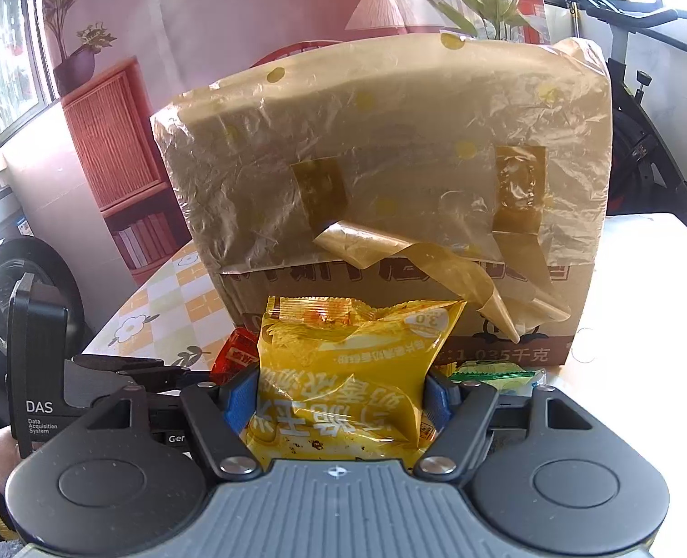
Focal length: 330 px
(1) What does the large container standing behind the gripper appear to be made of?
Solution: Cardboard, partly covered with plastic film
(2) Camera distance of the surface at x=474, y=203, in millimeters? No need to be exact. Answer in JSON.
Solution: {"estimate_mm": 168}
(3) Work out how far the large yellow chip bag seen at x=349, y=371 is from the camera's viewpoint. [millimeters] No need to be exact. Answer in JSON.
Solution: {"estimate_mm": 111}
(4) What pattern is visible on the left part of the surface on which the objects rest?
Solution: The surface has a checked pattern decorated with flowers and leaves.
(5) depth from camera for the surface at x=167, y=46
[millimeters] No need to be exact. Answer in JSON.
Solution: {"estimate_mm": 480}
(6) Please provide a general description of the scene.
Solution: A gripper with dark jaws holds a shiny yellow packet above a table, in front of a large box with loose strips of tape. Other small packages, including a red one and a green one, are partly visible behind the gripper. The background includes a pinkish wall picturing a red shelf and plants, a window on the left, and what appears to be an exercise bike on the right.
(7) Need to know if the tan plastic bag seen at x=386, y=167 is further from the camera than the red shelf seen at x=108, y=140. Answer in JSON.
Solution: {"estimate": false}
